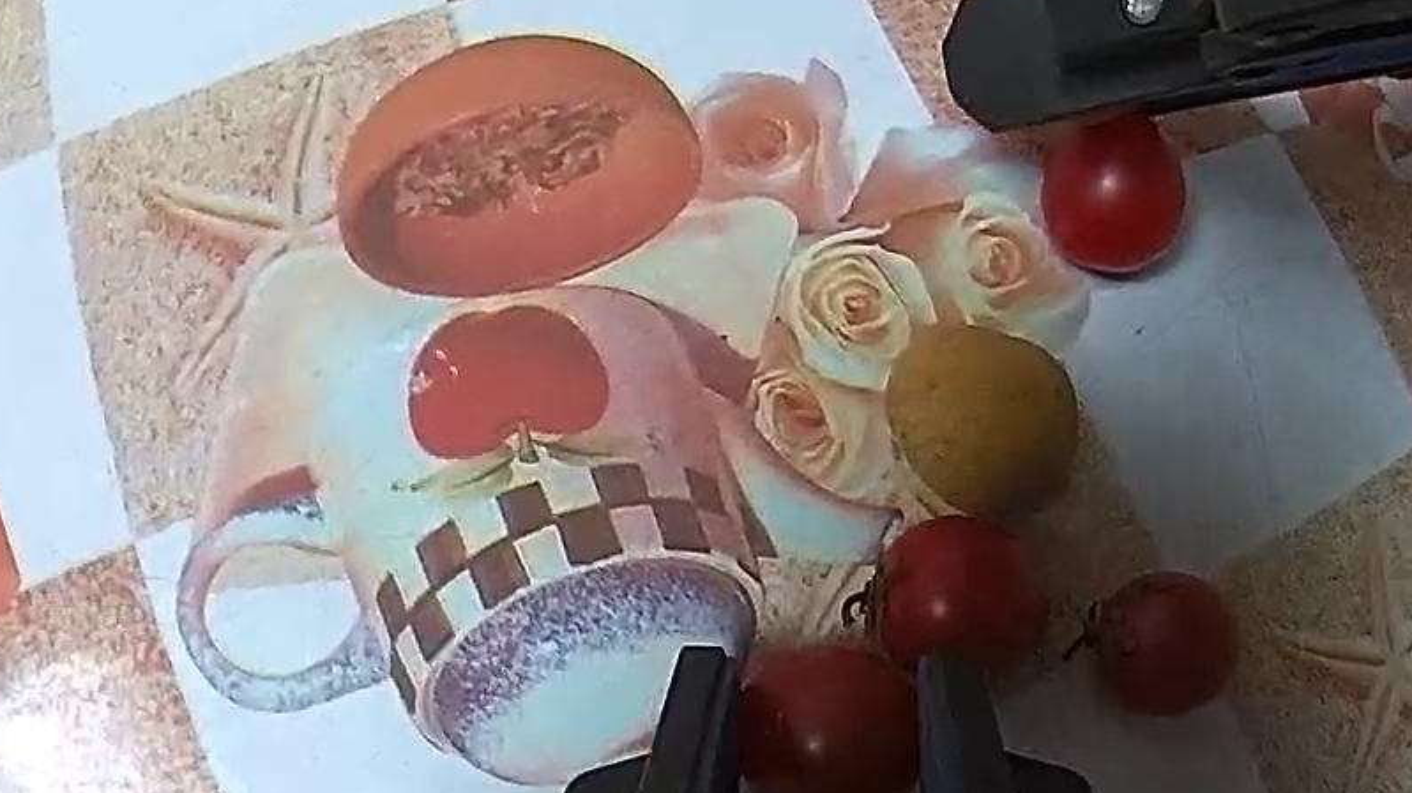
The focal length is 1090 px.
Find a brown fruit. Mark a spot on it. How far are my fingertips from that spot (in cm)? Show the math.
Where the fingertips would meet: pixel (830, 681), depth ≈ 13.1 cm
Brown fruit: pixel (983, 407), depth ≈ 13.7 cm
Ahead = object depth − fingertip depth = 13.7 − 13.1 = 0.6 cm
Right of the fingertips ≈ 1.9 cm
Down from the fingertips ≈ -3.4 cm
Straight-line distance = √(ahead² + right² + down²) = √(0.6² + 1.9² + (-3.4)²) = 3.9 cm
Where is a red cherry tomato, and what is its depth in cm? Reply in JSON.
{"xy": [1110, 200], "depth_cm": 15.6}
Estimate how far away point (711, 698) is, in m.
0.110
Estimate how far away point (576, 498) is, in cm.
13.6
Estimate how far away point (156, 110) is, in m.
0.136
